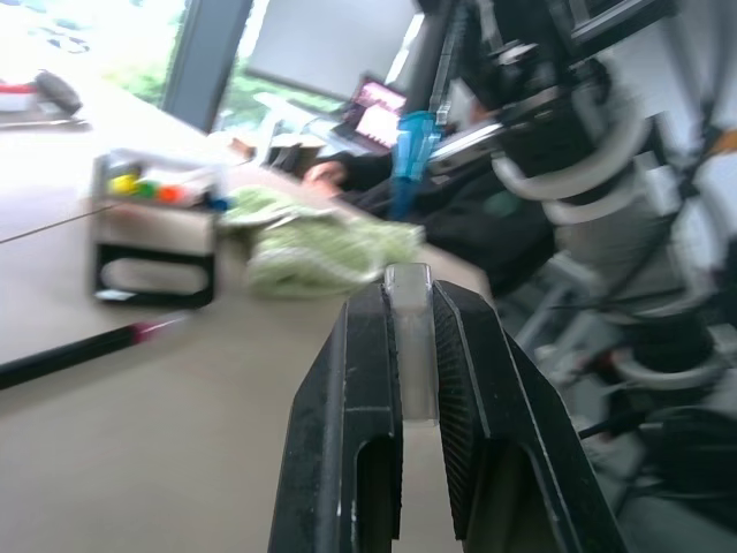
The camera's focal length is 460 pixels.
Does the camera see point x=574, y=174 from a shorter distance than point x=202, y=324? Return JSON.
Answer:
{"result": true}
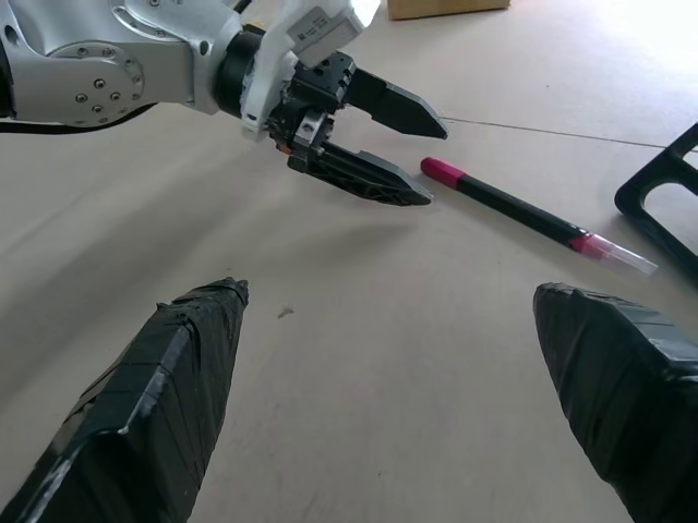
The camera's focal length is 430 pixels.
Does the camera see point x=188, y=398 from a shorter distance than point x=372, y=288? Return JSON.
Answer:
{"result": true}
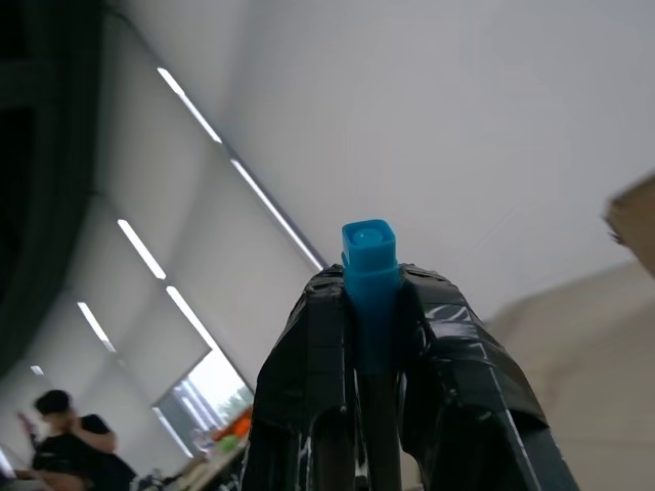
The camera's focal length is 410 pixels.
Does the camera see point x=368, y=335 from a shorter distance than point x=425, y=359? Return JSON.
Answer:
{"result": false}
